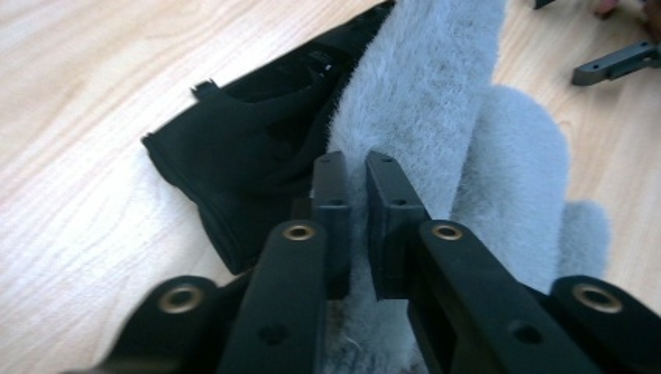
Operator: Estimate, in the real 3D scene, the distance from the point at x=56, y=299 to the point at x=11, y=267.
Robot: Somewhere around 2.5cm.
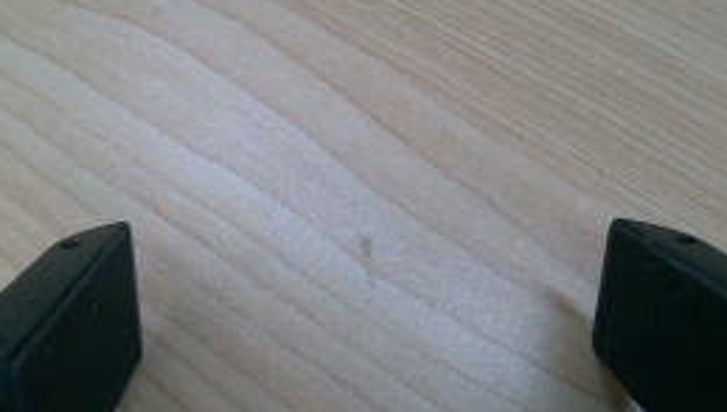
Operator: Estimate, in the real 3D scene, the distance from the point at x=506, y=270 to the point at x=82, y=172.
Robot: Somewhere around 8.3cm.
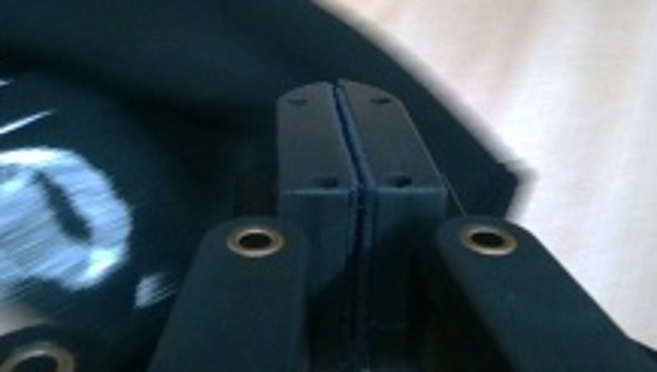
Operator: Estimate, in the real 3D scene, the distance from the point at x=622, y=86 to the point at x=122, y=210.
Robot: Somewhere around 14.5cm.
